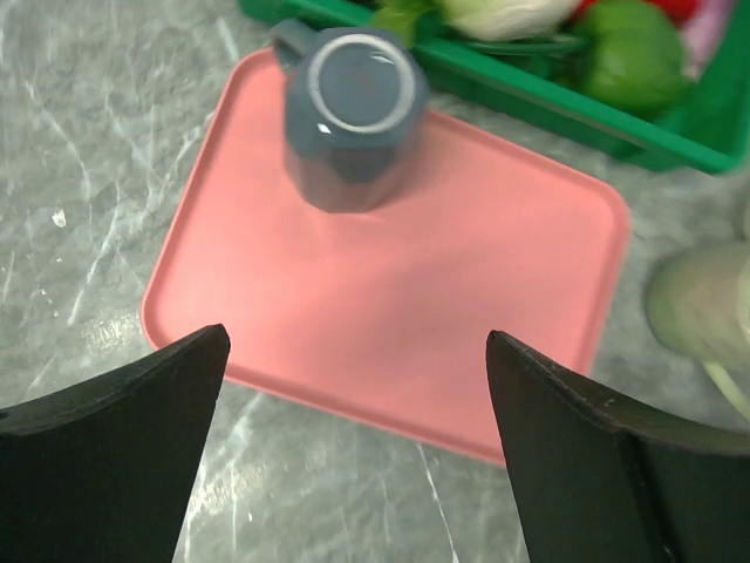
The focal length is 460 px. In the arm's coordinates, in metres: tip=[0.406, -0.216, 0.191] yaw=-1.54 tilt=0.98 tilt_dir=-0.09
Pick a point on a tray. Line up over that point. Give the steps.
Tray: pixel (358, 317)
Going straight down, the gripper lands at: (323, 331)
Error right in the image ≈ 0.023 m
Error up in the image ≈ 0.010 m
Image right, in the arm's axes = (cos(yaw), sin(yaw)) = (cos(-1.54), sin(-1.54)) = (0.031, -1.000)
Image up, in the arm's axes = (-sin(yaw), cos(yaw)) = (1.000, 0.031)
Move = error right · image right + error up · image up = 0.023 · (0.031, -1.000) + 0.010 · (1.000, 0.031) = (0.011, -0.023) m
New position = tip + move = (0.406, -0.216) + (0.011, -0.023) = (0.417, -0.239) m
Distance to move = √(0.011² + (-0.023)²) = 0.025 m
Lined up before the move (within 0.02 m)? 0.025 ≥ 0.02, so no
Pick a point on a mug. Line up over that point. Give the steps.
Mug: pixel (355, 88)
Going straight down, the gripper lands at: (323, 331)
Error right in the image ≈ 0.005 m
Error up in the image ≈ 0.112 m
Image right, in the arm's axes = (cos(yaw), sin(yaw)) = (cos(-1.54), sin(-1.54)) = (0.031, -1.000)
Image up, in the arm's axes = (-sin(yaw), cos(yaw)) = (1.000, 0.031)
Move = error right · image right + error up · image up = 0.005 · (0.031, -1.000) + 0.112 · (1.000, 0.031) = (0.112, -0.002) m
New position = tip + move = (0.406, -0.216) + (0.112, -0.002) = (0.518, -0.218) m
Distance to move = √(0.112² + (-0.002)²) = 0.112 m
Lined up before the move (within 0.02 m)? 0.112 ≥ 0.02, so no
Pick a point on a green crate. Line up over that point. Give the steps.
Green crate: pixel (696, 147)
Going straight down, the gripper lands at: (323, 331)
Error right in the image ≈ 0.237 m
Error up in the image ≈ 0.122 m
Image right, in the arm's axes = (cos(yaw), sin(yaw)) = (cos(-1.54), sin(-1.54)) = (0.031, -1.000)
Image up, in the arm's axes = (-sin(yaw), cos(yaw)) = (1.000, 0.031)
Move = error right · image right + error up · image up = 0.237 · (0.031, -1.000) + 0.122 · (1.000, 0.031) = (0.129, -0.233) m
New position = tip + move = (0.406, -0.216) + (0.129, -0.233) = (0.535, -0.449) m
Distance to move = √(0.129² + (-0.233)²) = 0.266 m
Lined up before the move (within 0.02 m)? 0.266 ≥ 0.02, so no
